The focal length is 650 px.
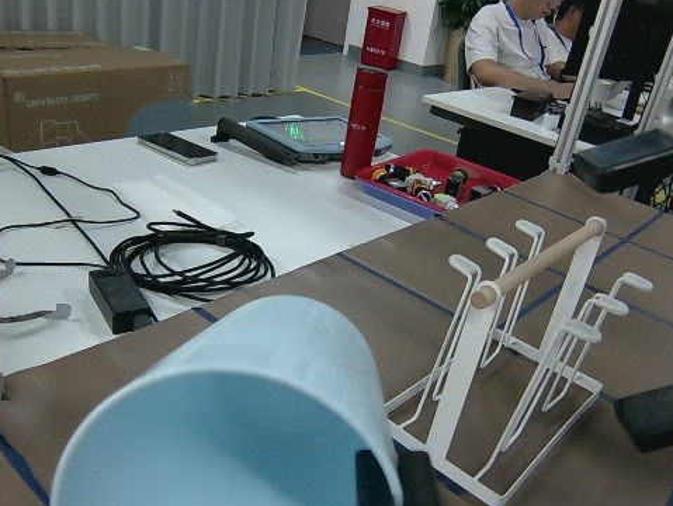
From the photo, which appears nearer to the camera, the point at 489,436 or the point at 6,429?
the point at 6,429

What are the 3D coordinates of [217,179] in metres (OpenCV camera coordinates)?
(-0.228, -0.141, 1.250)

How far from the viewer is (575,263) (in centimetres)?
64.2

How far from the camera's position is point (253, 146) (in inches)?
55.57

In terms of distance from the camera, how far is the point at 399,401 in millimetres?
610

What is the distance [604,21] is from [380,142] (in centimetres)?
50.3

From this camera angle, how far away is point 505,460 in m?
0.57

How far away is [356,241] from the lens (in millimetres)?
1098

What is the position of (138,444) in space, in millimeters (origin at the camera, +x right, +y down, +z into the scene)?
(-55, 53, 182)

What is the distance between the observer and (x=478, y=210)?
111.0cm

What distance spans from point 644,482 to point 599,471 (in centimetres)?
4.0

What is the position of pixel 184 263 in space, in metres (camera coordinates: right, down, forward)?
(-0.217, 0.015, 0.937)

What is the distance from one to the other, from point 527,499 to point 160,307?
499 mm

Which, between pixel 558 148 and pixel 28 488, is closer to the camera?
pixel 28 488

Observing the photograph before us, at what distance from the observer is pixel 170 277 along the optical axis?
0.88 meters

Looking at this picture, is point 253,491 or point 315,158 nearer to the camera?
point 253,491

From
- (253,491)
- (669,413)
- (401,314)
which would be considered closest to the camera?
(253,491)

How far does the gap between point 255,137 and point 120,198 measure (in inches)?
15.55

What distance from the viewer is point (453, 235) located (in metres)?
1.00

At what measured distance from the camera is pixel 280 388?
8.37 inches

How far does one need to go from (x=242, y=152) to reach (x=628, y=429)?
48.37 inches

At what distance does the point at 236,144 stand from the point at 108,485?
51.84 inches

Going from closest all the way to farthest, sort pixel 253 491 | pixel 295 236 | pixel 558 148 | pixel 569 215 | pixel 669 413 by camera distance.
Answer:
pixel 253 491 → pixel 669 413 → pixel 295 236 → pixel 569 215 → pixel 558 148
